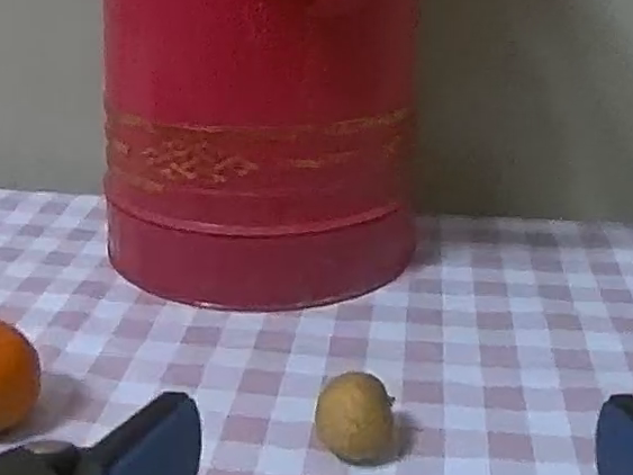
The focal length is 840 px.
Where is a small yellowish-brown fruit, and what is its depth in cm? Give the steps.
Position in the image: (356, 417)
Opposite edges: (356, 373), (356, 464)
Size in pixels = 464 - 373 = 91 px
Real size ≈ 2.9 cm
Depth = focal length · real size / size in pixels = 840 · 2.9 / 91 = 26.8 cm
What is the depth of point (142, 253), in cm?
35.4
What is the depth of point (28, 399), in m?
0.253
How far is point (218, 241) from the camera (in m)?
0.339
